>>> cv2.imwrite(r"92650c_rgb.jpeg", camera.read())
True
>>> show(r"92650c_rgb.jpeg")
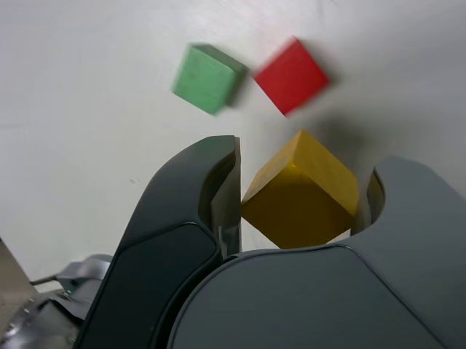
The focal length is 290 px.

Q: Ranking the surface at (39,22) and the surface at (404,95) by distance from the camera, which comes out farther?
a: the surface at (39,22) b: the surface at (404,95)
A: a
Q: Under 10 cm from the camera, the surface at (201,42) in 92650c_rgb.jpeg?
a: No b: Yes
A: a
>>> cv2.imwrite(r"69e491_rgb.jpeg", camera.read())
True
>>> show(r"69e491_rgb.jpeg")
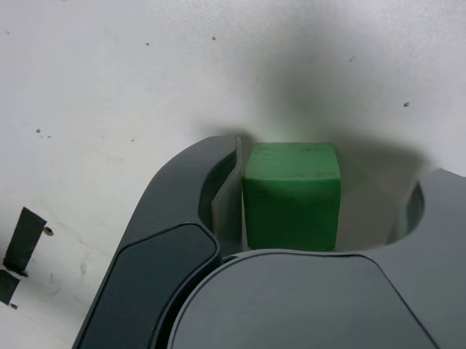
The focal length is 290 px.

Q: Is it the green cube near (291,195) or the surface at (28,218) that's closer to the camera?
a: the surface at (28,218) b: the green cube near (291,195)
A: b
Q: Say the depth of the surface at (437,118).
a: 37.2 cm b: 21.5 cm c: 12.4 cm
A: c
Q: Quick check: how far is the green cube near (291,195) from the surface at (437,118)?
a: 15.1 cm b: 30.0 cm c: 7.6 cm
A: c
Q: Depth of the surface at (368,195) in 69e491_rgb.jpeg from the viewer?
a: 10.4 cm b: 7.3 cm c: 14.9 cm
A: c
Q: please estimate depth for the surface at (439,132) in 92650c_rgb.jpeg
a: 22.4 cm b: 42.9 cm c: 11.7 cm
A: a
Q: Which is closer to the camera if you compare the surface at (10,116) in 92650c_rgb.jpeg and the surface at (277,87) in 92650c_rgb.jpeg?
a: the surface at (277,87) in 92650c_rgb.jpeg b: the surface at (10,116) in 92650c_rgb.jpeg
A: a
